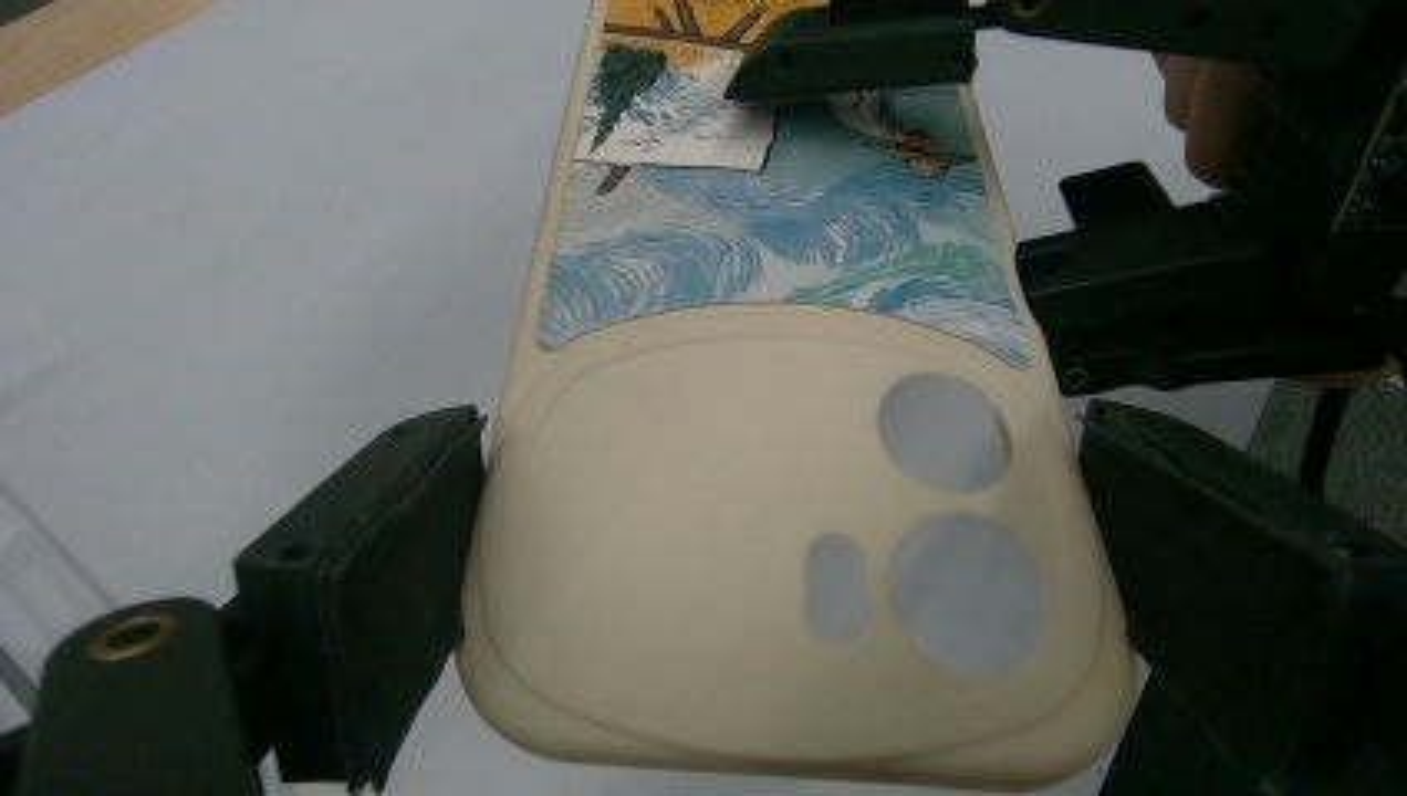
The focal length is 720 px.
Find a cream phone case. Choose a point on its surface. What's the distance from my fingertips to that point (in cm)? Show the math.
Where the fingertips would meet: pixel (766, 444), depth ≈ 11.4 cm
Cream phone case: pixel (788, 588), depth ≈ 8.1 cm
Forward = object depth - fingertip depth = 8.1 - 11.4 = -3.3 cm
Right of the fingertips ≈ 0.0 cm
Down from the fingertips ≈ 1.4 cm
Straight-line distance = √(forward² + right² + down²) = √((-3.3)² + 0.0² + 1.4²) = 3.6 cm
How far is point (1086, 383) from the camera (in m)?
0.143
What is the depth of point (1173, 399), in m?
0.293
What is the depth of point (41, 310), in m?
0.275
